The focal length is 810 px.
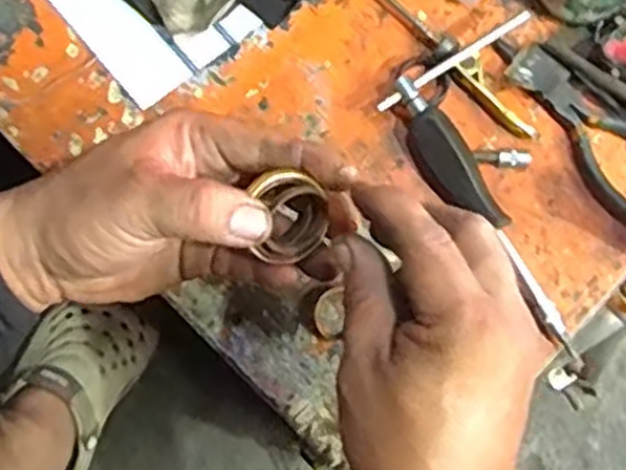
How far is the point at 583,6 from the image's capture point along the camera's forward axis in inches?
19.42

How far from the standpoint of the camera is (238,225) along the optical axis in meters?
0.353

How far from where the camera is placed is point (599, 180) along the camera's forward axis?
1.610ft

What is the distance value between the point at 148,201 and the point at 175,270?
7.4 centimetres

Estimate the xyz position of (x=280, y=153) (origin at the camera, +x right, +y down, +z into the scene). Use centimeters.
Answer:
(-1.5, -3.8, 38.0)

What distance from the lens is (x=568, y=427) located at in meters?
0.930

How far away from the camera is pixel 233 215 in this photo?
351mm

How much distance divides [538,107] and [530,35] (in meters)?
0.052

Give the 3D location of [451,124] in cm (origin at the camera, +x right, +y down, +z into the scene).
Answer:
(8.6, -6.9, 49.6)

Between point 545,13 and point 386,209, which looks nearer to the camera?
point 386,209

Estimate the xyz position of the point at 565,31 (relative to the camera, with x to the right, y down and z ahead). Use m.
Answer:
(0.164, -0.132, 0.519)

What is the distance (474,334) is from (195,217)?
126 millimetres

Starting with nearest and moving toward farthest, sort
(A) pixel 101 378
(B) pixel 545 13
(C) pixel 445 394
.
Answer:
(C) pixel 445 394 → (B) pixel 545 13 → (A) pixel 101 378

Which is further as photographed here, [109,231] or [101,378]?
[101,378]

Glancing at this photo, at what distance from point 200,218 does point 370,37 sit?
0.231 m

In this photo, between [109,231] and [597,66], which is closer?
[109,231]

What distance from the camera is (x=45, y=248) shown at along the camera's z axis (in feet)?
1.209

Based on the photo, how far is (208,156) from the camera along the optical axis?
1.264 ft

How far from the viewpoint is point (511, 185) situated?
49.3cm

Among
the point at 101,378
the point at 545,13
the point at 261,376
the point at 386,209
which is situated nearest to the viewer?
the point at 386,209

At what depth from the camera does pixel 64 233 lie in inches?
14.16

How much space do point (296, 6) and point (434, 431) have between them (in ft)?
1.042

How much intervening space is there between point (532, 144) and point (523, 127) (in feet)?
0.039
